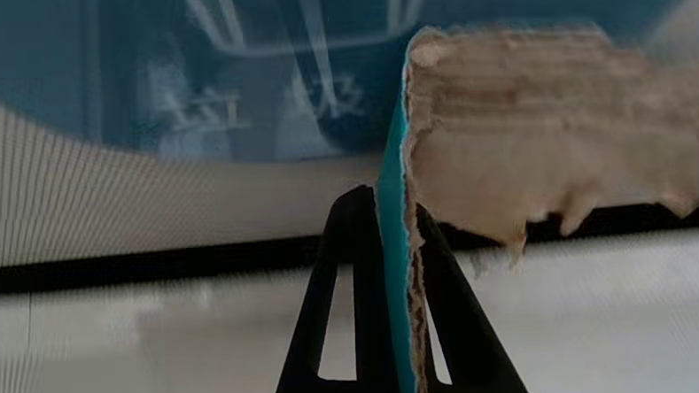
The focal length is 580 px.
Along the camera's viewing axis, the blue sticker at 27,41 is 8 centimetres out.
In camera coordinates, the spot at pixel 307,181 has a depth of 13 centimetres.
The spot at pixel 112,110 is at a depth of 10 centimetres.
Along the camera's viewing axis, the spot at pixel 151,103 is 10 centimetres out.
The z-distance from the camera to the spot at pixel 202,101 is 10 centimetres.
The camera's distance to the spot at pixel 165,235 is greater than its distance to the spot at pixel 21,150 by 4 centimetres.
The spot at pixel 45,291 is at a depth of 17 centimetres.
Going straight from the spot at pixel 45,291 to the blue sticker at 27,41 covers 11 centimetres.
